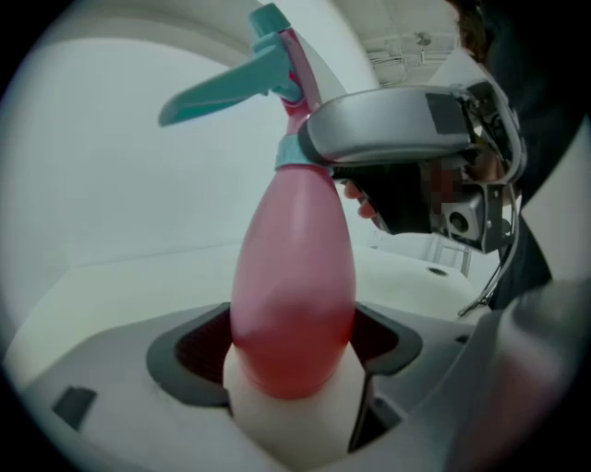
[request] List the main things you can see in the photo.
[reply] Spray bottle, grippers, white surface, person in dark clothing
[request] is the point at (219, 182) closer than 51 cm to the camera
Format: JSON
[reply] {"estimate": true}
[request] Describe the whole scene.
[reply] A pink bottle with a teal trigger top stands upright in the middle, close to the dark jaws of a gripper. A silver and black device with a small camera and cables is on the right, with a person in dark clothing partly visible beside it. The surroundings are mostly white, and the view is rounded with dark corners.
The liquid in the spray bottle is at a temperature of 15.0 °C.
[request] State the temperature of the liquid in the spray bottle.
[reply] The liquid in the spray bottle is at 15.0 °C.
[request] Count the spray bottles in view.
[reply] There is one spray bottle.
